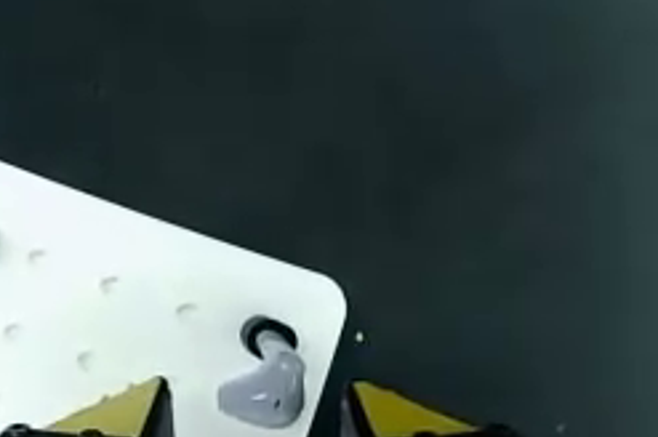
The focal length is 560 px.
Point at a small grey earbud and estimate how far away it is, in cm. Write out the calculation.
Pixel: (265, 387)
Edges: (246, 370), (299, 412)
Size in the image = sqrt((299 - 246)**2 + (412 - 370)**2) = 68 px
Real size ~ 1.3 cm
Distance from the camera = focal length * real size / size in the image = 560 * 1.3 / 68 = 10.7 cm
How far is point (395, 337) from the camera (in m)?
0.154
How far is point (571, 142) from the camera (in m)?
0.179
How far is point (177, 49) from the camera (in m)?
0.156
